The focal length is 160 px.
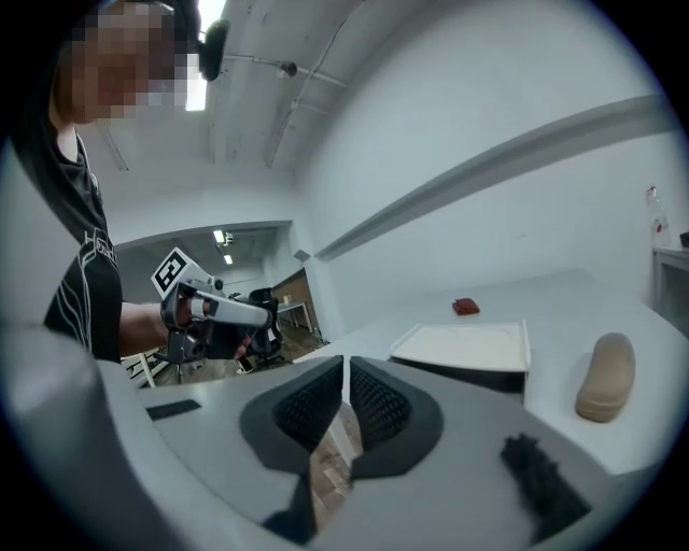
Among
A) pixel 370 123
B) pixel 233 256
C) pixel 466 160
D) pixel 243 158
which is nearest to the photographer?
pixel 466 160

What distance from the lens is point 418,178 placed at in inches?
37.17

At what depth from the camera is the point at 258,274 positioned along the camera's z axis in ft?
17.027

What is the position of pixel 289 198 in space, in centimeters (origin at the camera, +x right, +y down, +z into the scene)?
(-90.3, -121.0, 239.7)

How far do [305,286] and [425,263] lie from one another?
8.581ft

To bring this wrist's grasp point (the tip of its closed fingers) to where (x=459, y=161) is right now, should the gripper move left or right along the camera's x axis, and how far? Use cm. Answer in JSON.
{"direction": "right", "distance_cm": 66.4}

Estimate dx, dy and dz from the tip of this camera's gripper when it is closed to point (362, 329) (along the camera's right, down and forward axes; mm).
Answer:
(85, 206, 619)

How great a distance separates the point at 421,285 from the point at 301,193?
2.163 m

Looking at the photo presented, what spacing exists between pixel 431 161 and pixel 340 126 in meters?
1.190

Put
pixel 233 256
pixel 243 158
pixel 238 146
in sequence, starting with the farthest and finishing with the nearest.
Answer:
pixel 233 256 → pixel 243 158 → pixel 238 146

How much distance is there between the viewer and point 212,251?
434.3 centimetres

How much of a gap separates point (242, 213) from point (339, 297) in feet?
5.978

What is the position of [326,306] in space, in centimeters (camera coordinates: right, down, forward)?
(-27.4, 47.5, 234.9)

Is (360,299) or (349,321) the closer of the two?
(360,299)

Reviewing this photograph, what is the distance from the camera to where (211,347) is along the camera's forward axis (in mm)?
190

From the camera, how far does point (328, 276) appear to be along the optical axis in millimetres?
2386

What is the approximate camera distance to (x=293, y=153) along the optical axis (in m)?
2.103

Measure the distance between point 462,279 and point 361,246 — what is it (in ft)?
3.409

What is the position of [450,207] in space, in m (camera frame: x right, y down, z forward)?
(0.713, -0.453, 0.946)

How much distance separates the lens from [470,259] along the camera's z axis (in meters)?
0.900

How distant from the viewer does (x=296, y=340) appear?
306.9 cm

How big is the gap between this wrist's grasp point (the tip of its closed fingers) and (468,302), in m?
0.673

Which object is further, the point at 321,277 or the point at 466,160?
the point at 321,277

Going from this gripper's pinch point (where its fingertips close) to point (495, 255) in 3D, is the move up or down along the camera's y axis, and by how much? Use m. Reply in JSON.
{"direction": "up", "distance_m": 0.164}

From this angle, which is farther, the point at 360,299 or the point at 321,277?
the point at 321,277

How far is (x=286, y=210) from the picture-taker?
2.364 m

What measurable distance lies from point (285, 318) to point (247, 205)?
12.405ft
